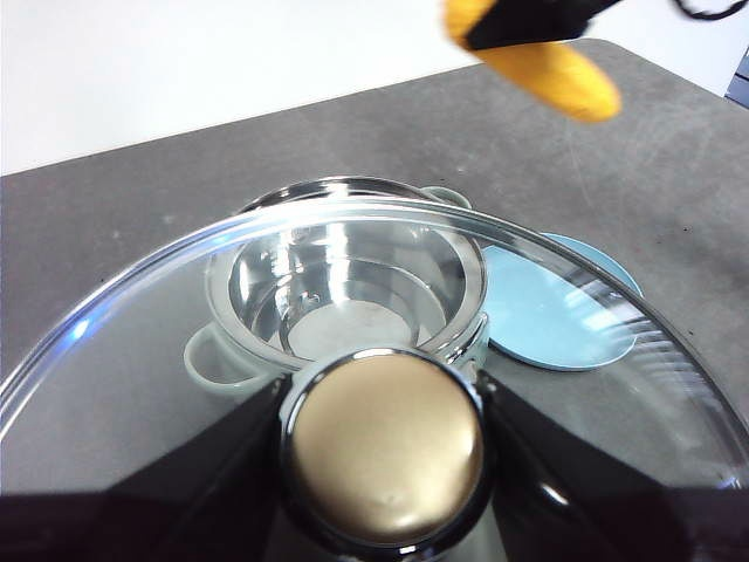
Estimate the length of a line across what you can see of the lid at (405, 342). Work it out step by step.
Real span: about 19.7 cm
Opposite edges: (36, 347), (682, 340)
Apparent span = sqrt((682 - 36)^2 + (347 - 340)^2) = 646 px
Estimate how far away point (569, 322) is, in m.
0.57
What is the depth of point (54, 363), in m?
0.16
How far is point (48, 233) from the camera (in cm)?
66.2
